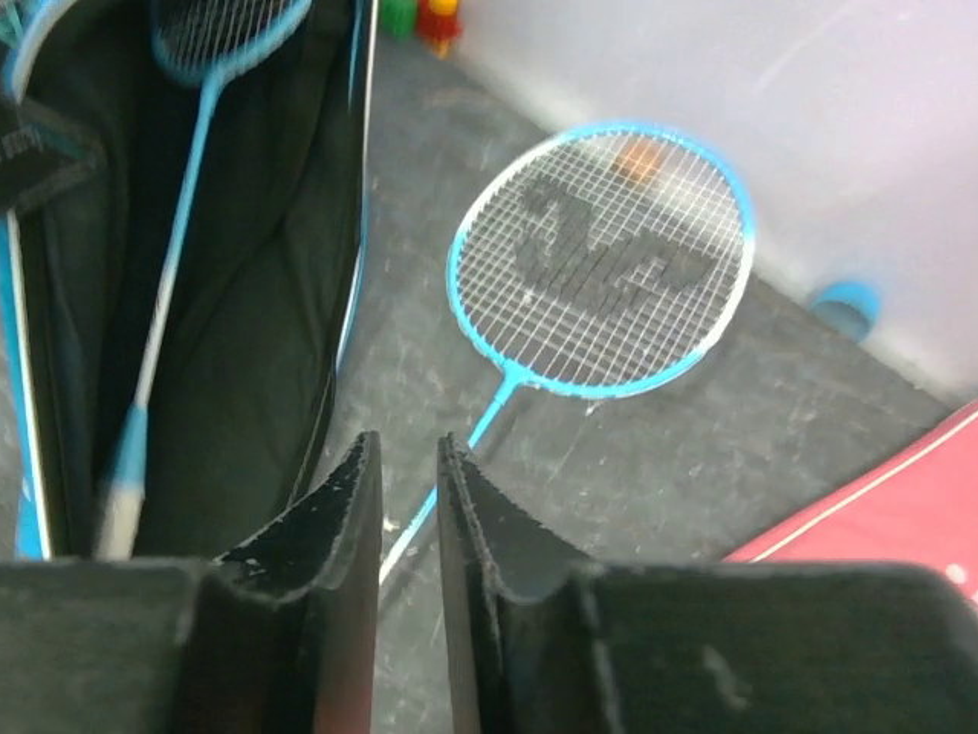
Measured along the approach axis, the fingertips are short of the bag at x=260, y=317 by 0.250 m.
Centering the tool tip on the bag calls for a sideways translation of 0.112 m to the left.
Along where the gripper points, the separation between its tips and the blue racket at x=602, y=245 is 0.336 m.
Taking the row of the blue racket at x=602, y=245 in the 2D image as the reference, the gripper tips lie below it.
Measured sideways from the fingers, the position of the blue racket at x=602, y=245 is 0.153 m to the right.
